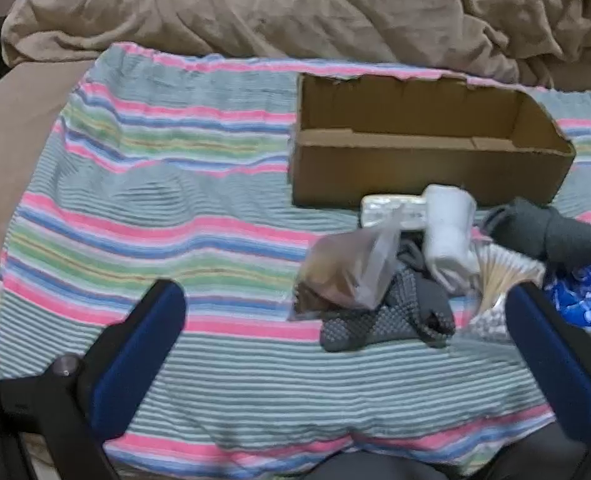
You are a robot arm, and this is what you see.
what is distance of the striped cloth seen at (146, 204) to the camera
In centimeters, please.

about 33.0 centimeters

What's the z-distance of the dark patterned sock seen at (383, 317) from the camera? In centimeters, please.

about 24.4 centimeters

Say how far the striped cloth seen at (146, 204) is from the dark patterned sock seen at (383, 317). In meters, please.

about 0.225 meters

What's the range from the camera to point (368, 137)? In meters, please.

about 0.390 meters

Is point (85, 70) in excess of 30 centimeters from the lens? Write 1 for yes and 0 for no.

1

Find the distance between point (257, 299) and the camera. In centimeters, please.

about 26.7 centimeters

